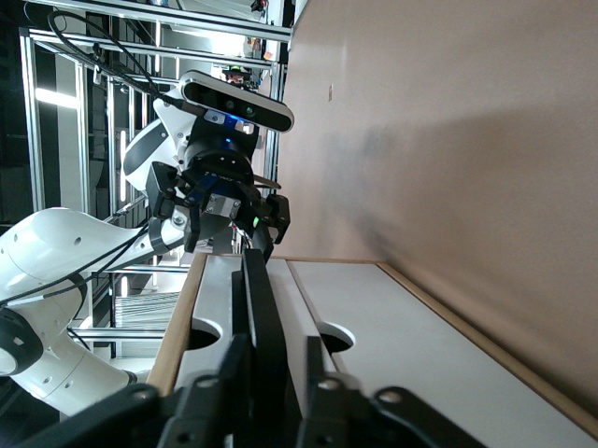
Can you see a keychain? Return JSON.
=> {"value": false}
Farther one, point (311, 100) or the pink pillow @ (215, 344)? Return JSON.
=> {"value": null}
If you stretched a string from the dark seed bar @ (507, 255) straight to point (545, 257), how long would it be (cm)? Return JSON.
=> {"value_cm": null}
Could you estimate how far point (511, 140) is from the camera (cm)? Return JSON.
=> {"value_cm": 23}
